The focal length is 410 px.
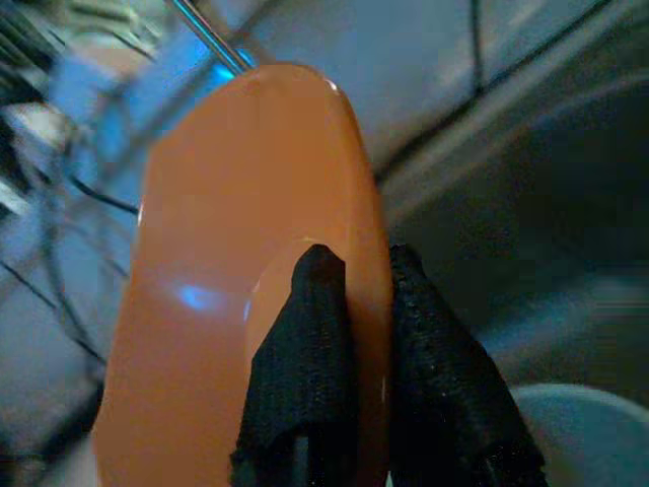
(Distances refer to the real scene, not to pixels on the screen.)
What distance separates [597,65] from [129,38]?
399mm

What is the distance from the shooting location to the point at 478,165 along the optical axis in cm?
31.9

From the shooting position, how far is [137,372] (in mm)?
190

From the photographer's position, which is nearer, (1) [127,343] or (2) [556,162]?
(1) [127,343]

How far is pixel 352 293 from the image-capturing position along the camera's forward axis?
0.242 ft

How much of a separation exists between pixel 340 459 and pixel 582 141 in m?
0.302

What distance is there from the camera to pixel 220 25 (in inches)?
13.43

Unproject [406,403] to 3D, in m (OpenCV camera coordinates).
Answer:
(0.013, 0.026, 0.063)

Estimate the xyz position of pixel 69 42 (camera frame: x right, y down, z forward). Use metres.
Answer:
(-0.241, -0.185, 0.380)

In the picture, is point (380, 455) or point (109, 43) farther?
point (109, 43)

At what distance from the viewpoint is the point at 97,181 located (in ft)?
1.360

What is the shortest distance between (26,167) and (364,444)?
1.751 ft

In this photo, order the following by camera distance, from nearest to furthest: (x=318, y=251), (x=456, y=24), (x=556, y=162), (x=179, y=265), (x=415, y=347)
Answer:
(x=415, y=347) < (x=318, y=251) < (x=179, y=265) < (x=556, y=162) < (x=456, y=24)

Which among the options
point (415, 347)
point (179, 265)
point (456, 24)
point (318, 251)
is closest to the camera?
point (415, 347)

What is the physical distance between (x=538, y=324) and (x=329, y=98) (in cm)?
32.8

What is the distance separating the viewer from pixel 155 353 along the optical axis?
191 millimetres

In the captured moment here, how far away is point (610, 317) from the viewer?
12.57 inches

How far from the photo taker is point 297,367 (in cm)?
6.0

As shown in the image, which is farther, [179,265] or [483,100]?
[483,100]

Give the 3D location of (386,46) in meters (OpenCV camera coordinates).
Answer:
(0.057, -0.176, 0.370)

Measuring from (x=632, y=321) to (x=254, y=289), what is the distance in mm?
303

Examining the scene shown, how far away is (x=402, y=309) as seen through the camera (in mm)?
69

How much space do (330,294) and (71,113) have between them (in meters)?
0.391
